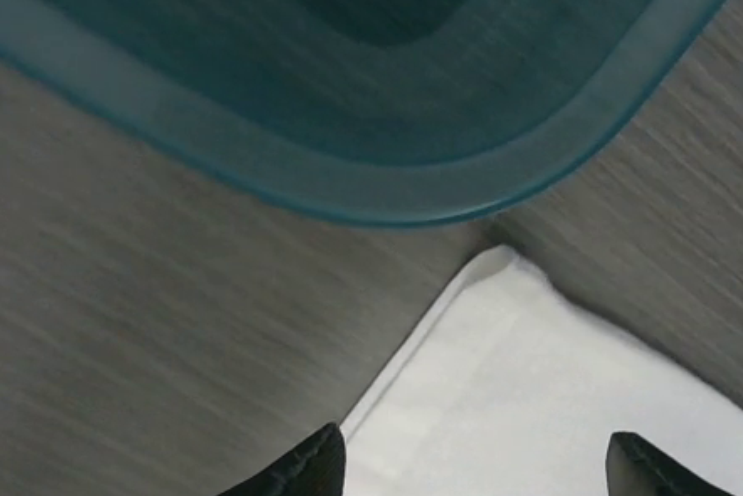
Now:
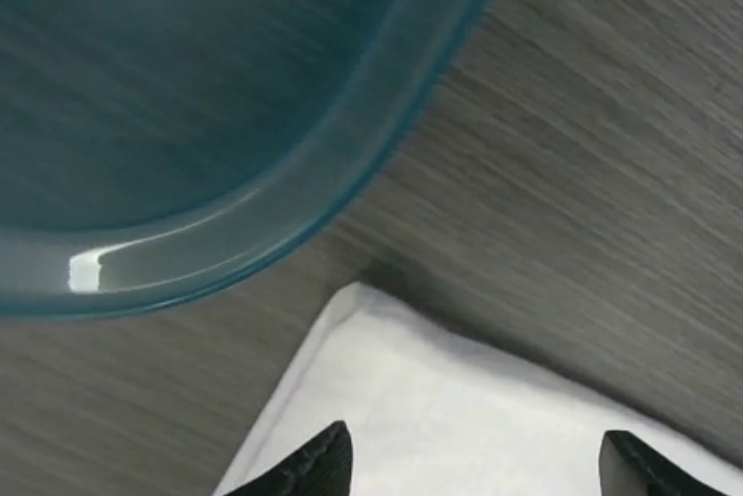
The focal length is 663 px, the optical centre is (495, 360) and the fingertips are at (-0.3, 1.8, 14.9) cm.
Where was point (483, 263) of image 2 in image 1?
[588, 243]
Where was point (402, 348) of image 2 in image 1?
[519, 308]
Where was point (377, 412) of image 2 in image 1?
[488, 363]
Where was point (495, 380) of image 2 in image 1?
[586, 341]
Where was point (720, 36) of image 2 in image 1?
out of view
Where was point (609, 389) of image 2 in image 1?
[673, 354]
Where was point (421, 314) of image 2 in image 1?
[542, 279]
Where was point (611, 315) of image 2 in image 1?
[679, 293]
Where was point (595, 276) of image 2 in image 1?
[671, 260]
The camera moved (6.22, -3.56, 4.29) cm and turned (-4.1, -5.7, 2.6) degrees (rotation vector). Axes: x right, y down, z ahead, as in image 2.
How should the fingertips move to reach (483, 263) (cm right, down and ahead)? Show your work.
In image 1: (588, 243)
Lens distortion: small
Corrected for the turn = (588, 243) rotated by (4.1, 5.7, -2.6) degrees = (652, 185)
Parallax in x = 652 − 483 = 169 px
Pixels from centre = 652 − 495 = 157 px
Depth = (focal length × move right − pixels from centre × move ahead) / parallax = (663 × 6.22 − 157 × 4.29) / 169 = (4123.86 − 673.53) / 169 = 3450.33 / 169 = 20.4 cm
Right of the camera = (x − centre x) × depth / focal length = (483 − 495) × 20.4 / 663 = -0.4 cm
Down from the camera = (y − centre y) × depth / focal length = (263 − 360) × 20.4 / 663 = -3.0 cm
From the fingertips = (right, down, depth) − fingertips = (-0.4, -3.0, 20.4) − (-0.3, 1.8, 14.9) = (-0.1, -4.8, 5.5) cm
Would closing now pinch that exact spot? no
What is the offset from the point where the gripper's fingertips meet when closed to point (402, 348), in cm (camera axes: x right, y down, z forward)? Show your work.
In image 1: (519, 308)
Lens distortion: small
Corrected for the turn = (519, 308) rotated by (4.1, 5.7, -2.6) degrees = (582, 257)
Parallax in x = 582 − 402 = 180 px
Pixels from centre = 582 − 495 = 87 px
Depth = (focal length × move right − pixels from centre × move ahead) / parallax = (663 × 6.22 − 87 × 4.29) / 180 = (4123.86 − 373.23) / 180 = 3750.63 / 180 = 20.8 cm
Right of the camera = (x − centre x) × depth / focal length = (402 − 495) × 20.8 / 663 = -2.9 cm
Down from the camera = (y − centre y) × depth / focal length = (348 − 360) × 20.8 / 663 = -0.4 cm
From the fingertips = (right, down, depth) − fingertips = (-2.9, -0.4, 20.8) − (-0.3, 1.8, 14.9) = (-2.6, -2.2, 5.9) cm
Would closing now pinch that exact spot? no
